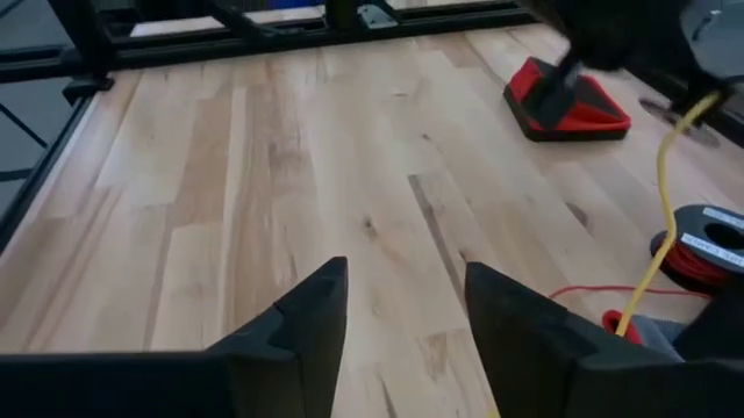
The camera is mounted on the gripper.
From the fingertips, how far forward (along the gripper axis) is the red wedge-shaped block @ (596,115)?
Answer:
12.4 inches
Is the red wedge-shaped block @ (596,115) left or right of the robot hand?
Answer:
Right
Up or down relative to the camera picture to get the arm pointing at the red wedge-shaped block @ (596,115)?
Answer:
Up
